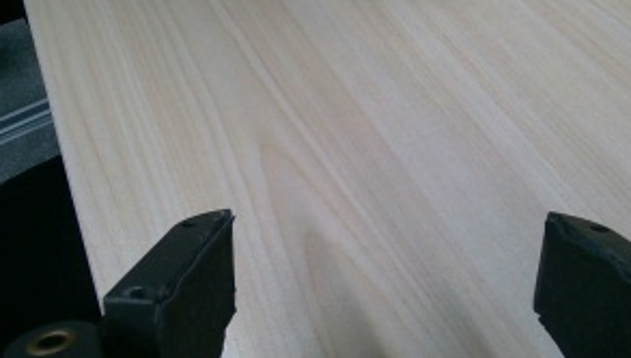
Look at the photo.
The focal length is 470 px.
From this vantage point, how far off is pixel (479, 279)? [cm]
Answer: Approximately 13.2 centimetres.
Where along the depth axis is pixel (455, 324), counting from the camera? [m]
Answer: Estimated at 0.127 metres.
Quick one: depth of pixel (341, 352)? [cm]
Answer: 12.8 centimetres, roughly.
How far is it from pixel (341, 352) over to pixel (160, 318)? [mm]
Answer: They're about 75 millimetres apart.
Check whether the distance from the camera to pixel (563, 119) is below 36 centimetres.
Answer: yes
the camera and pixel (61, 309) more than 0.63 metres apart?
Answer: no
